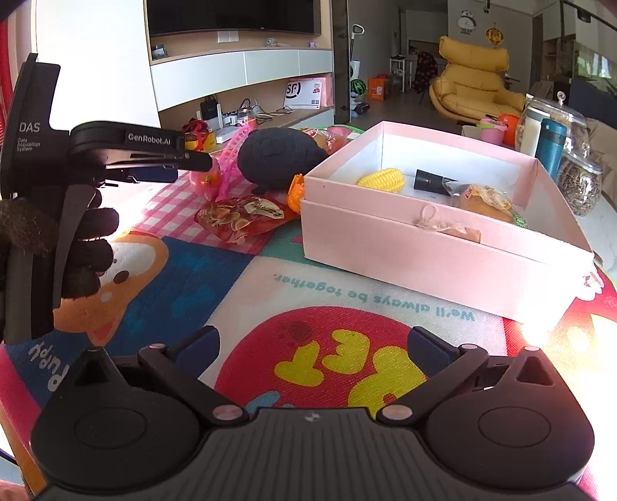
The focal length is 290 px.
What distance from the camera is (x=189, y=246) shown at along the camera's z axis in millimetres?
244

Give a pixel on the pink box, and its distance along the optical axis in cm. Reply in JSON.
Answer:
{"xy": [424, 246], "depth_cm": 16.5}

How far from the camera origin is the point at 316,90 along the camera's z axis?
197.0 cm

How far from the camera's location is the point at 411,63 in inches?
166.66

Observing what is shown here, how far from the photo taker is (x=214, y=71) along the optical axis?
3.441 ft

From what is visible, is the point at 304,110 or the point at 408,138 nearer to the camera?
the point at 408,138

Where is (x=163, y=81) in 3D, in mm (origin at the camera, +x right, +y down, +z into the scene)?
(-570, -685, 842)

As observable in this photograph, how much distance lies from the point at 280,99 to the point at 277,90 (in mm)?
86

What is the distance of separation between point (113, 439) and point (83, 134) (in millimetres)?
167

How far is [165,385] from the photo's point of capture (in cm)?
6.5

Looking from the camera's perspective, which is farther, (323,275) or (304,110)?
(304,110)

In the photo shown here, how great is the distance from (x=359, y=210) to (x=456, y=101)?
1.967 metres

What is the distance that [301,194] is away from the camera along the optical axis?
0.253 m

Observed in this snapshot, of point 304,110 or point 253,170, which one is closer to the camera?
point 253,170

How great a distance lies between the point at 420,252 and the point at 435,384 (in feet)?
0.374

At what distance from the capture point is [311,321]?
0.176 meters

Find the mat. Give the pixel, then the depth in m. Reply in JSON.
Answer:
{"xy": [269, 292], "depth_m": 0.197}

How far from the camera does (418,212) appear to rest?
0.510 feet

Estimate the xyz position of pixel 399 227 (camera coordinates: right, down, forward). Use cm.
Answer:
(5.2, -1.9, 16.5)
